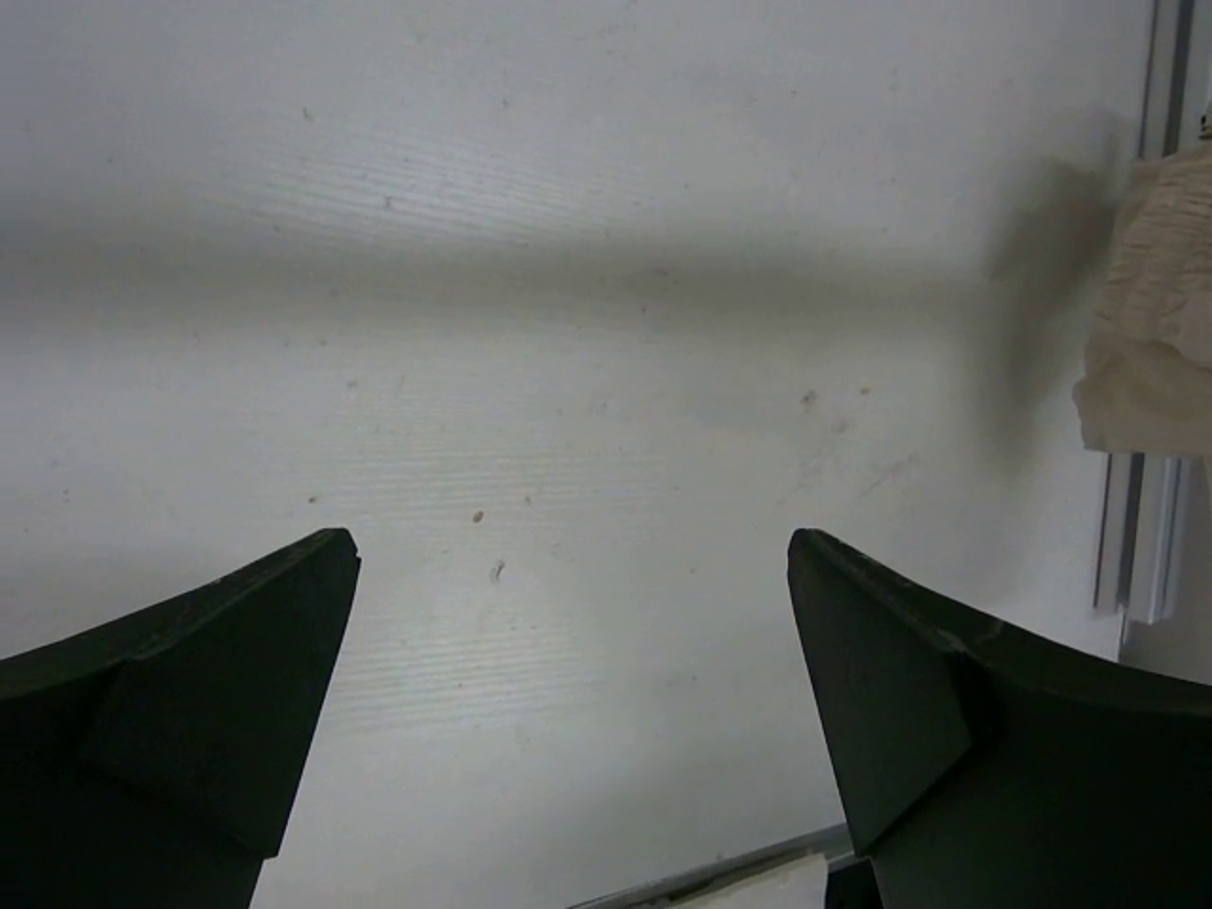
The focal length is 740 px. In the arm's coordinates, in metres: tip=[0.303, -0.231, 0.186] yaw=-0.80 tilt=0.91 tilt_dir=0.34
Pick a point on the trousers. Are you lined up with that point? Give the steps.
Trousers: pixel (1159, 303)
Where the gripper would land if it went straight down: (390, 471)
Offset right in the picture ≈ 0.425 m
Offset up in the picture ≈ 0.083 m
Picture right, in the arm's axes = (cos(yaw), sin(yaw)) = (cos(-0.80), sin(-0.80)) = (0.697, -0.717)
Picture up, in the arm's axes = (-sin(yaw), cos(yaw)) = (0.717, 0.697)
Move = offset right · picture right + offset up · picture up = 0.425 · (0.697, -0.717) + 0.083 · (0.717, 0.697) = (0.356, -0.247) m
New position = tip + move = (0.303, -0.231) + (0.356, -0.247) = (0.659, -0.478) m
Distance to move = √(0.356² + (-0.247)²) = 0.433 m
Lined up (within 0.02 m)? 0.433 ≥ 0.02, so no
